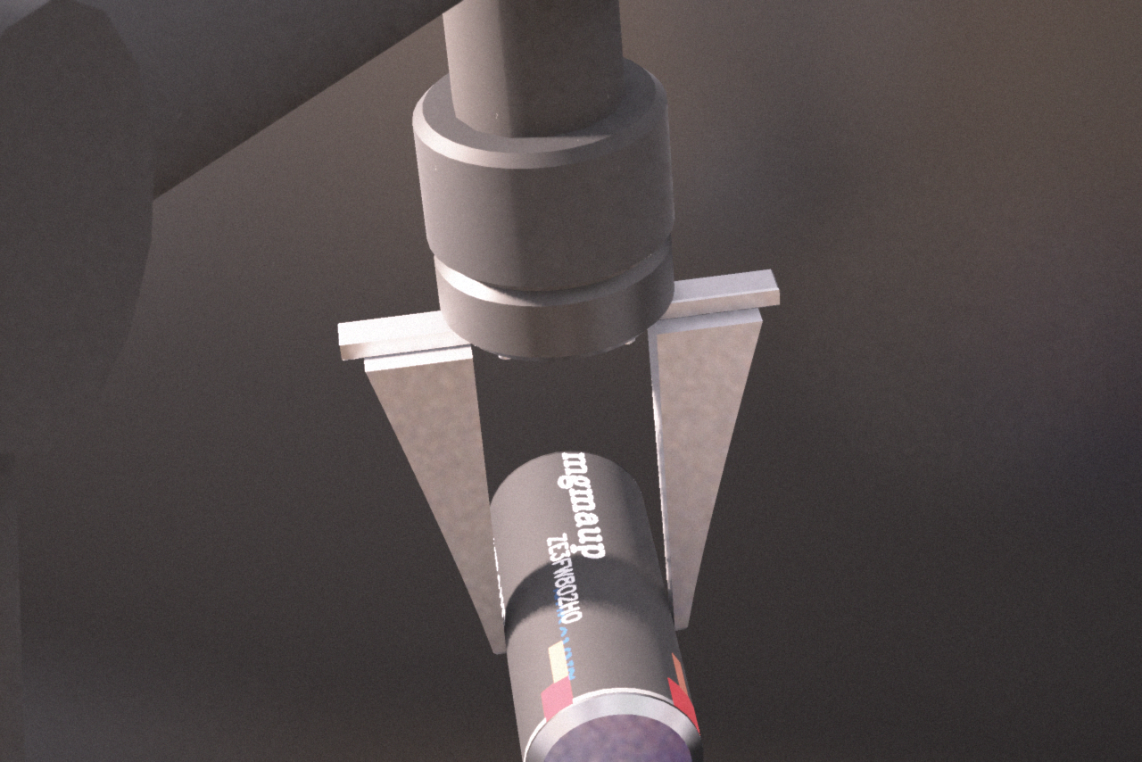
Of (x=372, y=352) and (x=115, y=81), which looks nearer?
(x=115, y=81)

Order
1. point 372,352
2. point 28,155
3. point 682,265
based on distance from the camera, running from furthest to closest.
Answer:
1. point 682,265
2. point 372,352
3. point 28,155

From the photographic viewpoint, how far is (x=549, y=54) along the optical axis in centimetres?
65.7

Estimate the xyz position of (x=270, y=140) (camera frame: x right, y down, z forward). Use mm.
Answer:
(-117, -94, 977)

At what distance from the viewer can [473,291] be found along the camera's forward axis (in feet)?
2.28

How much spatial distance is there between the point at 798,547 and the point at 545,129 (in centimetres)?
37.5

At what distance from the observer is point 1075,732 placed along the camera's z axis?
1.01 metres

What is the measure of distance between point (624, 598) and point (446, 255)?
0.13 meters

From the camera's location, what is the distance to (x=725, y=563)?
3.333 ft

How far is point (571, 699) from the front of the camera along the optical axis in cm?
72.7

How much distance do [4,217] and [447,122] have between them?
0.36 metres

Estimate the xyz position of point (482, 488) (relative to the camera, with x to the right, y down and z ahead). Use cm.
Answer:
(-2.6, 3.2, 74.5)

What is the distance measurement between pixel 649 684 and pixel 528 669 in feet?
0.14

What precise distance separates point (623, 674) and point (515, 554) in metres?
0.08

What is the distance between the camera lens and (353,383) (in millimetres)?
1017

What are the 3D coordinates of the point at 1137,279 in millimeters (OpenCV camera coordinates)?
(209, -37, 924)

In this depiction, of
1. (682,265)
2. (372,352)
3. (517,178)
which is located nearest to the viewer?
(517,178)

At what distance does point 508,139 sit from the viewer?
67.0cm

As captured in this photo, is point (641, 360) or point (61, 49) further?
point (641, 360)

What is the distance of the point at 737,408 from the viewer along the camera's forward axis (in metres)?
0.74

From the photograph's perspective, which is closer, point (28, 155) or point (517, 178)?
point (28, 155)

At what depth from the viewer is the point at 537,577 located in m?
0.78

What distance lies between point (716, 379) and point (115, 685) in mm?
472
